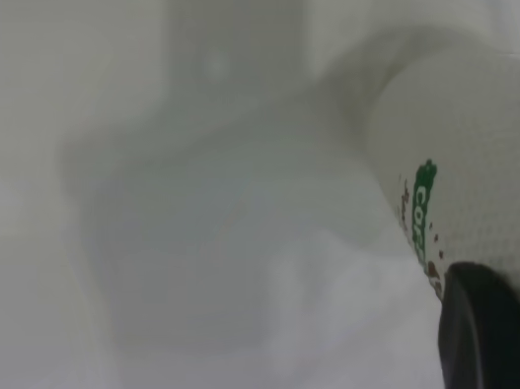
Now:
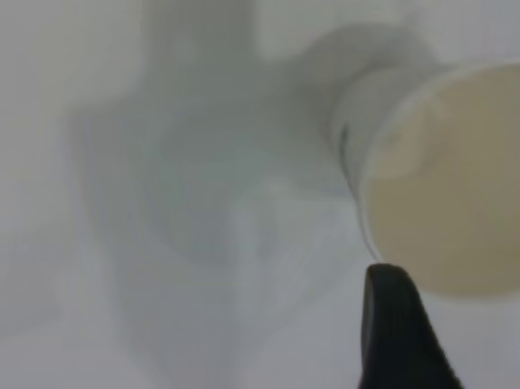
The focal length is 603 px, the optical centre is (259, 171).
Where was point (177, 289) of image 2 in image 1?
[174, 362]
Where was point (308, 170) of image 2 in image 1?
[352, 215]
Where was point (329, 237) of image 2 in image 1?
[374, 301]
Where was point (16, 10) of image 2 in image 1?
out of view
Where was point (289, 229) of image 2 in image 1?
[324, 290]
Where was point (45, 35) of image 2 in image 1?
[3, 28]
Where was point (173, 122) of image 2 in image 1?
[175, 149]
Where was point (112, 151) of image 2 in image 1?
[93, 185]
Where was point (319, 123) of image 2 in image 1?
[370, 155]
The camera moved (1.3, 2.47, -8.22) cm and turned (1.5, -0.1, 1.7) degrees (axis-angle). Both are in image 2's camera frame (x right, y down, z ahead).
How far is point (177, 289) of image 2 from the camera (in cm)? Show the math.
Same point in image 1: (174, 362)
Lens distortion: small
Corrected for the turn = (174, 362) rotated by (-1.5, 0.1, -1.7) degrees = (180, 382)
Disparity in y = 382 - 289 = 93 px
Pixels from centre = 382 - 171 = 211 px
Depth = (focal length * move down - pixels from centre * move ahead) / disparity = (603 * 2.47 - 211 * (-8.22)) / 93 = (1489.41 - (-1734.42)) / 93 = 3223.83 / 93 = 34.7 cm
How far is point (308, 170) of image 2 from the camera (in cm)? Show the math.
Same point in image 1: (352, 215)
Lens distortion: small
Corrected for the turn = (352, 215) rotated by (-1.5, 0.1, -1.7) degrees = (355, 228)
Disparity in y = 228 - 170 = 58 px
Pixels from centre = 228 - 171 = 57 px
Depth = (focal length * move down - pixels from centre * move ahead) / disparity = (603 * 2.47 - 57 * (-8.22)) / 58 = (1489.41 - (-468.54)) / 58 = 1957.95 / 58 = 33.8 cm
